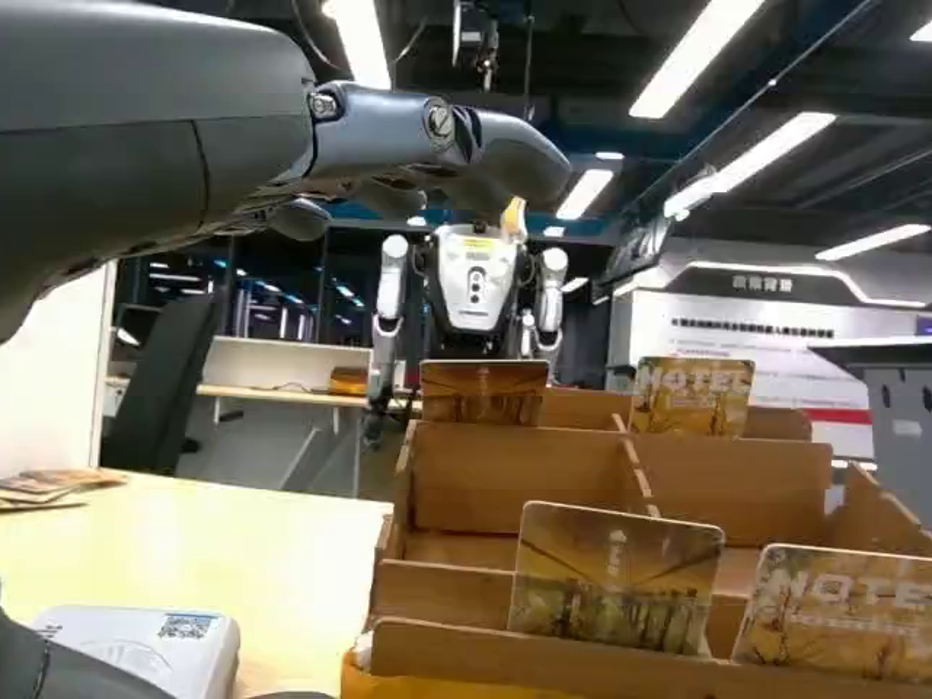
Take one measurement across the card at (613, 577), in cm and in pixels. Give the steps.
Actual span ~ 5.1 cm
Edge pixels: (516, 564), (711, 591)
Span in pixels = sqrt((711 - 516)**2 + (591 - 564)**2) = 197 px
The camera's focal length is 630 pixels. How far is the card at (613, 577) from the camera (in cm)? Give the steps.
Depth = focal length * actual span / span in pixels = 630 * 5.1 / 197 = 16.3 cm
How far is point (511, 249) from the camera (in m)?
2.170
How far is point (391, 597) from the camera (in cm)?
19.6
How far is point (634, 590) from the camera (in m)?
0.170
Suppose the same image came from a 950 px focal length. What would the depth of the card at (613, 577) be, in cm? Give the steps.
Depth = focal length * actual span / span in pixels = 950 * 5.1 / 197 = 24.6 cm
